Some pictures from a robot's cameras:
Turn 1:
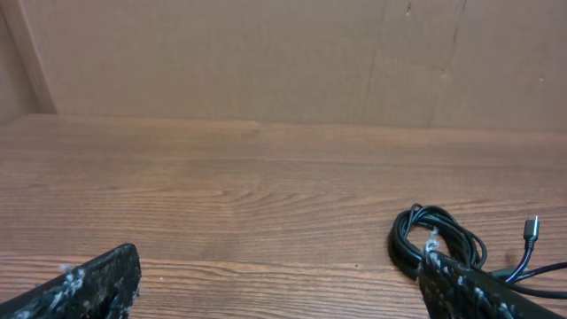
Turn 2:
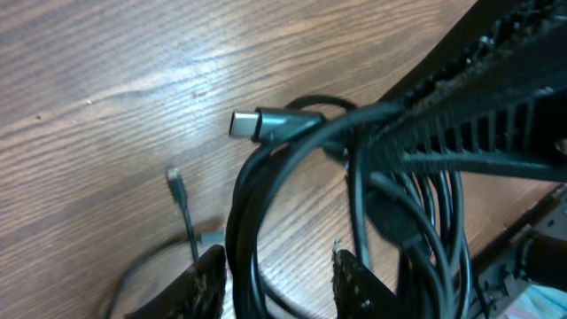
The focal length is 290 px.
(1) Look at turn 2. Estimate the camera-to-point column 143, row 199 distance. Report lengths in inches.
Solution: 9.8in
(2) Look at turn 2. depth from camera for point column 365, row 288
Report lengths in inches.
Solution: 2.6in
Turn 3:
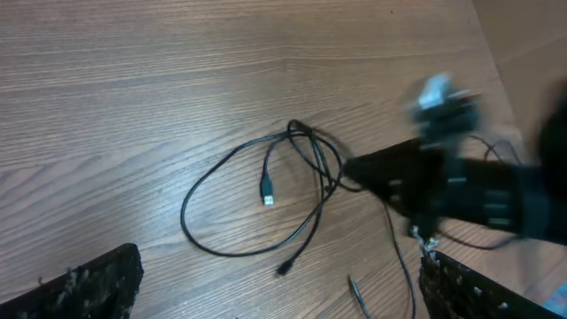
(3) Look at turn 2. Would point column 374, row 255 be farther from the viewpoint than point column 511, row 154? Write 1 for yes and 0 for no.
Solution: 1
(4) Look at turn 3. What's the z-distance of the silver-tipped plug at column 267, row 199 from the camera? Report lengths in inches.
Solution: 16.7in
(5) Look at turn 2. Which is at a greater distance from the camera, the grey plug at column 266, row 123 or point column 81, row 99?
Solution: Point column 81, row 99
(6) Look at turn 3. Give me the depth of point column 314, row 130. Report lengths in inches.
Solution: 19.2in
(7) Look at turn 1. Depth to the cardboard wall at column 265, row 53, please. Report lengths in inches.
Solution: 22.0in
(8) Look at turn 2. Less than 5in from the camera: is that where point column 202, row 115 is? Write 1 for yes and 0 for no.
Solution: 0
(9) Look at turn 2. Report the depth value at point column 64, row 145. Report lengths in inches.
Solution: 8.9in
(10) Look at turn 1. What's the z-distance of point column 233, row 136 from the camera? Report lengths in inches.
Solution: 21.8in
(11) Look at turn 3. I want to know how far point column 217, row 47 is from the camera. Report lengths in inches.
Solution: 17.3in
